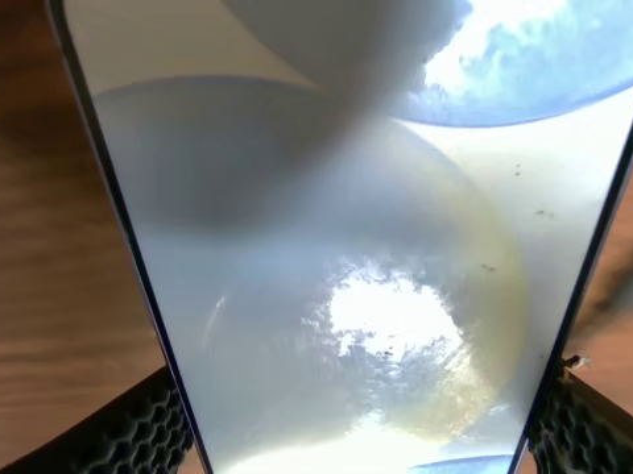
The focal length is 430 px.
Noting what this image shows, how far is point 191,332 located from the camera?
0.076 metres

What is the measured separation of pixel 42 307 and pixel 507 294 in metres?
0.117

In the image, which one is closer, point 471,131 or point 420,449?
point 471,131

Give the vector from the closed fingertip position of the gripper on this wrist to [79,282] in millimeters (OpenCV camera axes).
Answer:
(-67, -22, 21)

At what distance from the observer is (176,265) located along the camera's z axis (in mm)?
69

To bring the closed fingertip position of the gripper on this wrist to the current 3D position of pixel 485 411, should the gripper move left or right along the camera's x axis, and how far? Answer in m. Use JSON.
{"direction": "right", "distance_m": 0.029}

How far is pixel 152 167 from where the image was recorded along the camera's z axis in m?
0.060

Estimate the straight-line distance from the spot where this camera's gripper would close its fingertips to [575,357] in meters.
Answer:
0.122

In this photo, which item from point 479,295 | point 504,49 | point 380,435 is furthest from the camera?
point 380,435

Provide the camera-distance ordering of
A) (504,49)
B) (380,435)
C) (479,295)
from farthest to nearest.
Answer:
(380,435) > (479,295) > (504,49)

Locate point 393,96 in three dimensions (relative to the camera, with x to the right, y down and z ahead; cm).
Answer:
(0.9, -1.7, 5.1)

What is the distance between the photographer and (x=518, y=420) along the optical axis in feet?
0.278

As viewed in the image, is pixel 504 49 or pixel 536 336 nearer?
pixel 504 49

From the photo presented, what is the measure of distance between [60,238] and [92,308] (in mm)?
24

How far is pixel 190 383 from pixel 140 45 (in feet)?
0.195

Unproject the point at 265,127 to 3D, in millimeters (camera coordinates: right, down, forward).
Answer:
(-6, -14, 55)

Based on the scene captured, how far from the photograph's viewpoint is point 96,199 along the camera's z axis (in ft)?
0.334

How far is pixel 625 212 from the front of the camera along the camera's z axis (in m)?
0.122

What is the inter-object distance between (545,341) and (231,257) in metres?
0.056

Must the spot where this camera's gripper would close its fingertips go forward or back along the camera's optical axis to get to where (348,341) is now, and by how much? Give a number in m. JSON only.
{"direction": "back", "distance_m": 0.020}

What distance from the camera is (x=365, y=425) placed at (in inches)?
3.44

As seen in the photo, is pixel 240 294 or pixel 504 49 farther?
pixel 240 294

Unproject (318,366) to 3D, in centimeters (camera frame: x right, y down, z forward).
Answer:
(0.0, 2.4, 7.9)

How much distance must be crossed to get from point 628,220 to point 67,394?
0.607 ft

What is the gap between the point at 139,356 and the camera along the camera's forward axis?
5.33 inches

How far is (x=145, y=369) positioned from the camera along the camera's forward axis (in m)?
0.140
